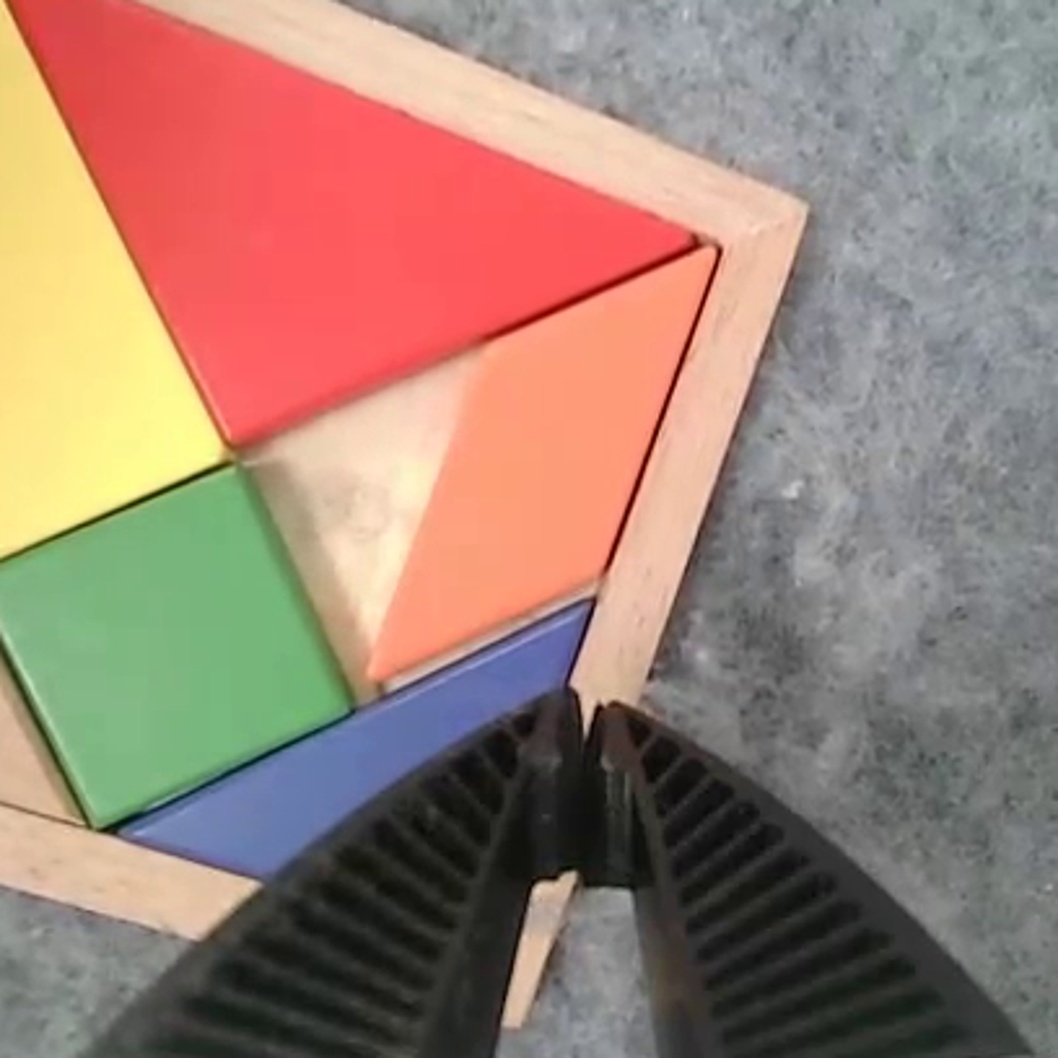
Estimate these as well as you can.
Please report the distance between the lens and the red triangle at pixel [312, 211]. [cm] No need to be exact.

15

Range to the green square at pixel [156, 636]? [cm] No need to be exact.

15

how wide would u say the green square at pixel [156, 636] is
[cm] No need to be exact.

4

